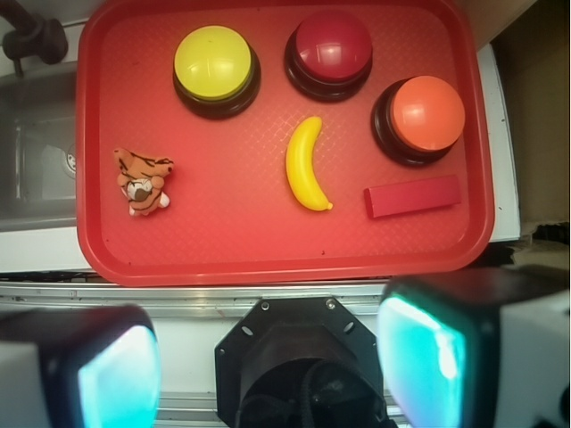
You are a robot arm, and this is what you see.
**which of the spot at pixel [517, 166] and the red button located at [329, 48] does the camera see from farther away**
the spot at pixel [517, 166]

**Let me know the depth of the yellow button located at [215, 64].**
264 millimeters

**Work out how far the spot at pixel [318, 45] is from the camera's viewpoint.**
267 millimeters

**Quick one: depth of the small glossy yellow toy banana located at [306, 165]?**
287 millimeters

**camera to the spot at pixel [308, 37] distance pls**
268 millimeters

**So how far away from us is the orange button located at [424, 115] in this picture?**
266 millimeters

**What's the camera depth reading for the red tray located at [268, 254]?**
302 millimeters

